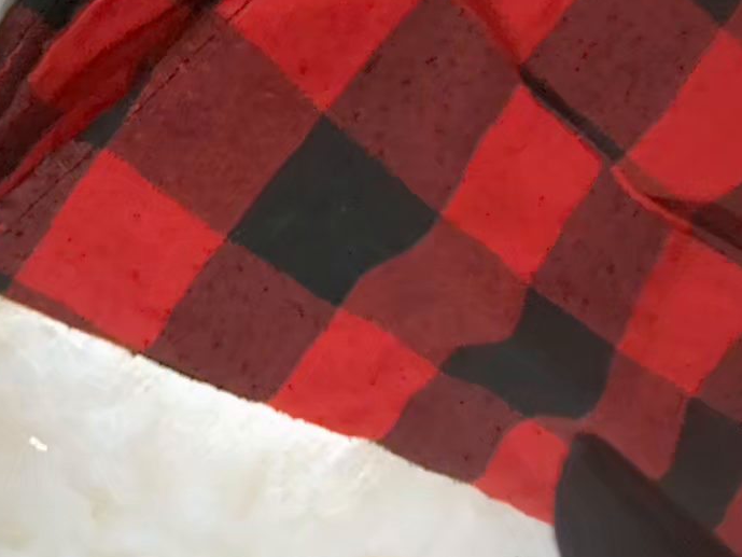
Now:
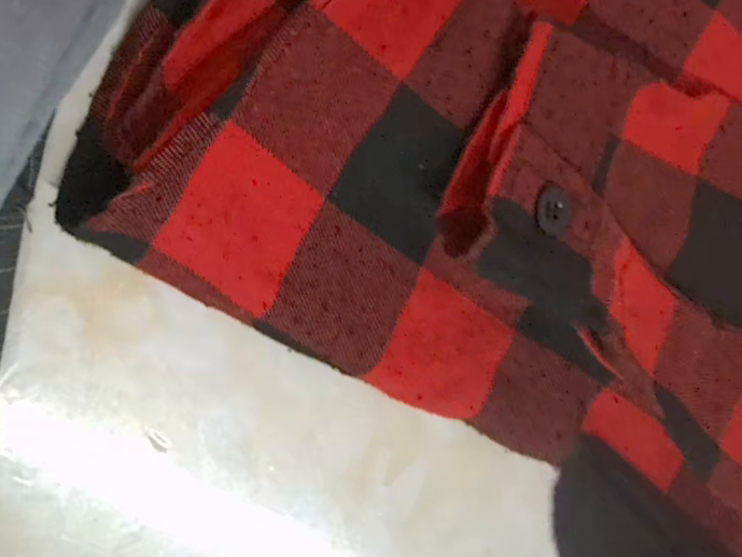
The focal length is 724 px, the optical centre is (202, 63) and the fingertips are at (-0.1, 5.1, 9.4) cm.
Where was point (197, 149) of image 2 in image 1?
[65, 181]
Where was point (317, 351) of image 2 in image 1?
[208, 381]
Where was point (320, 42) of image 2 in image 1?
[225, 60]
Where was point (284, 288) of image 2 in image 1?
[171, 324]
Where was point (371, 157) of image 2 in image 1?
[283, 195]
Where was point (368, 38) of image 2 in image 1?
[286, 57]
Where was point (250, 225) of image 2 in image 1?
[131, 261]
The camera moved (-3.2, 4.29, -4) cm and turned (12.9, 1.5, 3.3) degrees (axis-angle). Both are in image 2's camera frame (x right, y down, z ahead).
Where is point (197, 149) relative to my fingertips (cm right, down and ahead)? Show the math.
Match in image 1: (65, 181)
Lens distortion: small
With the camera's turn undone = (65, 181) rotated by (-12.9, -1.5, -3.3) degrees = (48, 368)
Disparity in y = 368 - 149 = 219 px
Pixels from centre = 368 - 63 = 305 px
Depth = (focal length × move down - pixels from centre × move ahead) / disparity = (724 × 4.29 - 305 × (-4)) / 219 = (3105.96 - (-1220)) / 219 = 4325.96 / 219 = 19.8 cm
Right of the camera ≈ -0.1 cm
Down from the camera ≈ 2.2 cm
From the fingertips = (right, down, depth) - fingertips = (-0.1, 2.2, 19.8) - (-0.1, 5.1, 9.4) = (0.0, -2.9, 10.4) cm
Is that point where the fingertips would close? no
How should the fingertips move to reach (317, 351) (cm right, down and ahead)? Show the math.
Match in image 1: (208, 381)
Lens distortion: small
With the camera's turn undone = (208, 381) rotated by (-12.9, -1.5, -3.3) degrees = (214, 600)
Disparity in y = 600 - 351 = 249 px
Pixels from centre = 600 - 63 = 537 px
Depth = (focal length × move down - pixels from centre × move ahead) / disparity = (724 × 4.29 - 537 × (-4)) / 249 = (3105.96 - (-2148)) / 249 = 5253.96 / 249 = 21.1 cm
Right of the camera ≈ 3.3 cm
Down from the camera ≈ 7.9 cm
From the fingertips = (right, down, depth) - fingertips = (3.3, 7.9, 21.1) - (-0.1, 5.1, 9.4) = (3.4, 2.8, 11.7) cm
Is that point where the fingertips would close? no
